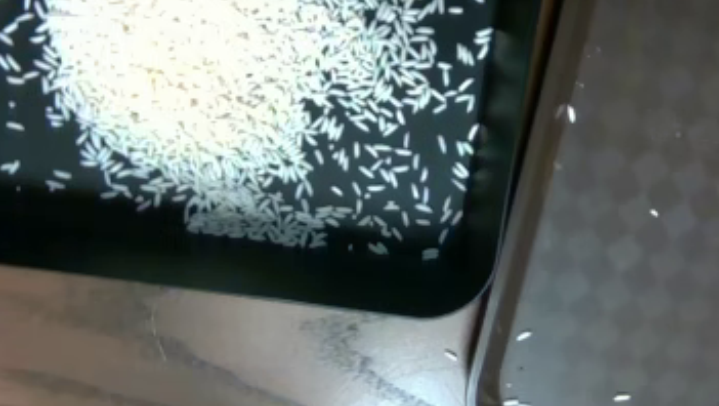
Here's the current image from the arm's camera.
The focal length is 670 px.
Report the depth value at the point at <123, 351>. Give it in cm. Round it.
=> 28 centimetres.
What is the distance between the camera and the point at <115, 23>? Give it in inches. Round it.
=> 10 inches.
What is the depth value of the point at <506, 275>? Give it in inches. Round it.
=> 10 inches.
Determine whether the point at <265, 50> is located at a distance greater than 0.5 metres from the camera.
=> No.
